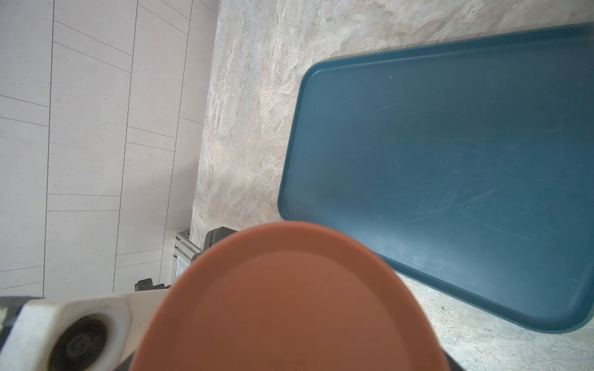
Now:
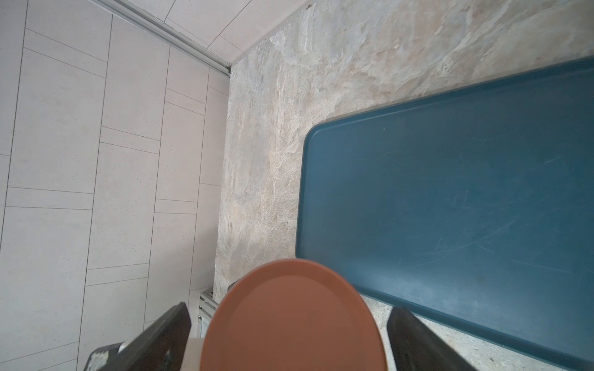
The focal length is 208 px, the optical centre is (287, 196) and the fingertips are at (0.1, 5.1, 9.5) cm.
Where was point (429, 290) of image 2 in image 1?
[402, 246]
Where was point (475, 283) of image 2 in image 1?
[446, 243]
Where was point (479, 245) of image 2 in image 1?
[459, 208]
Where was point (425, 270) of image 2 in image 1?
[402, 228]
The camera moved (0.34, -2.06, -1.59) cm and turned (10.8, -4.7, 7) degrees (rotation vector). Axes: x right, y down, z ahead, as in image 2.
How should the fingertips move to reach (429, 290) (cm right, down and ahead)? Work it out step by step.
Same point in image 1: (402, 246)
Lens distortion: small, but non-square pixels can throw off triangulation
Depth: about 27.2 cm
Right of the camera: about 18.7 cm
Down from the camera: about 11.4 cm
From the fingertips = (right, down, depth) - fingertips = (18.7, 11.4, 27.2) - (0.1, 5.1, 9.5) = (18.6, 6.3, 17.7) cm
Between the fingers? no
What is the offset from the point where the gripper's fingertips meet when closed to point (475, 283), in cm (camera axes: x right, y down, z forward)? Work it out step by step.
Same point in image 1: (446, 243)
Lens distortion: small, but non-square pixels can throw off triangulation
Depth: about 24.3 cm
Right of the camera: about 22.0 cm
Down from the camera: about 9.4 cm
From the fingertips = (right, down, depth) - fingertips = (22.0, 9.4, 24.3) - (0.1, 5.1, 9.5) = (21.9, 4.3, 14.8) cm
Between the fingers? no
